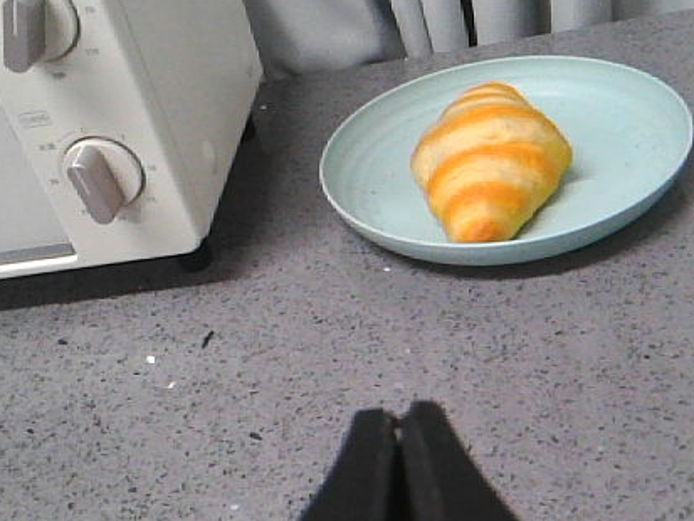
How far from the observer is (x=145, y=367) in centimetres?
39.0

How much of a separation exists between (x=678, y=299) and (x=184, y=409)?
0.22 meters

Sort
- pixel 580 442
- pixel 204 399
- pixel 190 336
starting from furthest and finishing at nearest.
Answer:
pixel 190 336
pixel 204 399
pixel 580 442

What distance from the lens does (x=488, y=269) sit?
0.39 metres

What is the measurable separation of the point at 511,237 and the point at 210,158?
0.526 ft

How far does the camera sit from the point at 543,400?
0.32 meters

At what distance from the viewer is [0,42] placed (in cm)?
35.4

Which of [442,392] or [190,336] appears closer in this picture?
[442,392]

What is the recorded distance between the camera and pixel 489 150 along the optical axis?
40.5 centimetres

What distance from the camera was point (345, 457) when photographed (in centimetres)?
9.7

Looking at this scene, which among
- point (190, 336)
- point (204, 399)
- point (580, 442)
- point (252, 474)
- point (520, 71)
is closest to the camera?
point (580, 442)

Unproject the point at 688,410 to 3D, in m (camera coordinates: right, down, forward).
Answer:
(0.127, 0.056, 0.301)

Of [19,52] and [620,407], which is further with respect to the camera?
[19,52]

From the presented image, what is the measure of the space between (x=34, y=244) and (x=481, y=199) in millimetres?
223

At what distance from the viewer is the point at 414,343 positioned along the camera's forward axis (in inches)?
14.32

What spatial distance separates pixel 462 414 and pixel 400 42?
0.40 m

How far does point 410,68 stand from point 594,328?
1.041 feet

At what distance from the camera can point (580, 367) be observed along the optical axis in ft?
1.08

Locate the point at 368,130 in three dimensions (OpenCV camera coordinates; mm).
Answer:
(13, -79, 497)

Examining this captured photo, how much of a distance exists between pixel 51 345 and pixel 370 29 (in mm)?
355

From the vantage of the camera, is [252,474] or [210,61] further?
[210,61]

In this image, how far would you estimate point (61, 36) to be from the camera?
1.138 feet

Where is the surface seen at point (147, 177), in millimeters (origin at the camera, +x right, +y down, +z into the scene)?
(-92, -39, 388)
